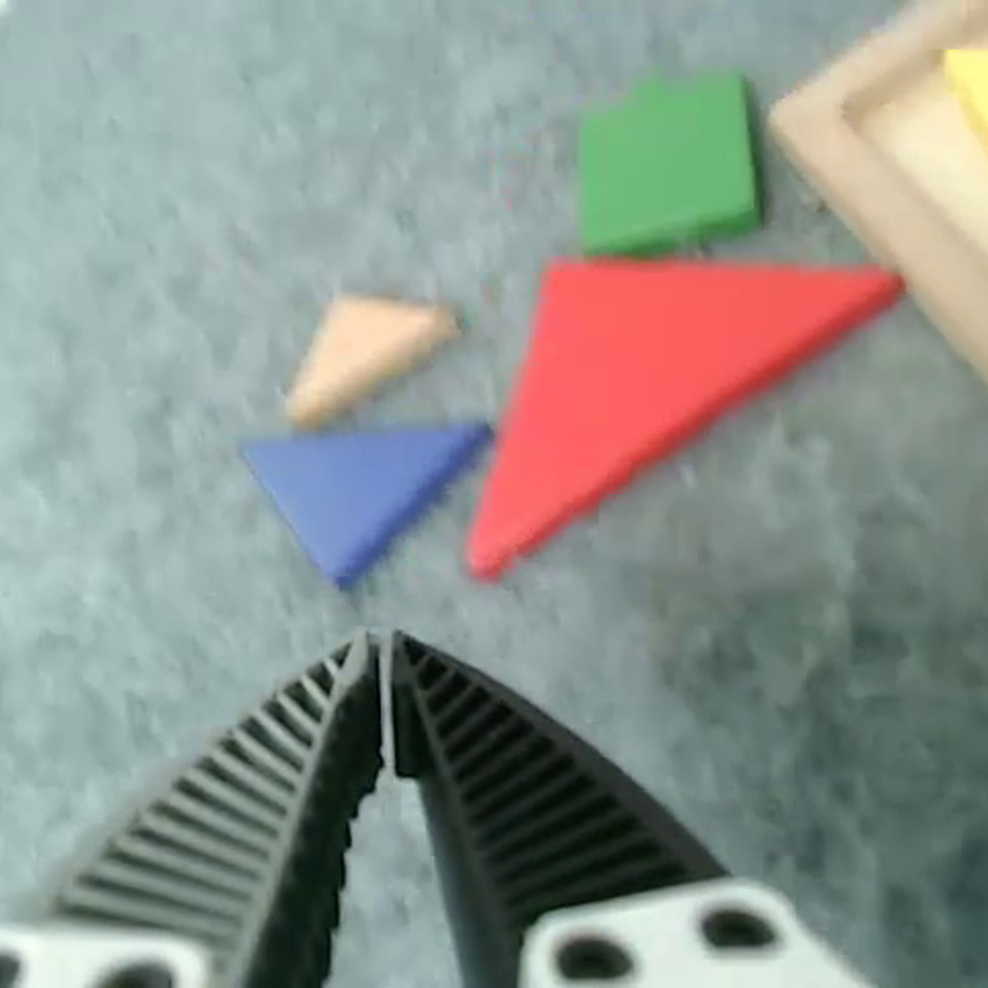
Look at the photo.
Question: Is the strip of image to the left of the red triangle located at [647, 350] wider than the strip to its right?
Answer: yes

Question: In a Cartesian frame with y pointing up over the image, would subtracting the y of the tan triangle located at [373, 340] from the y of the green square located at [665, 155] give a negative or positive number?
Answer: positive

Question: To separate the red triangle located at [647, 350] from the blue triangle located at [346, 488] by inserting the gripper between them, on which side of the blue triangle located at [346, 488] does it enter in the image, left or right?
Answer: right

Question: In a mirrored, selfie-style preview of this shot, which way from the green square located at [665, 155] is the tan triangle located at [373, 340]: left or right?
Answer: right

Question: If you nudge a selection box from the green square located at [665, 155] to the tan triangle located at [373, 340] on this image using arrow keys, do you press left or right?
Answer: left

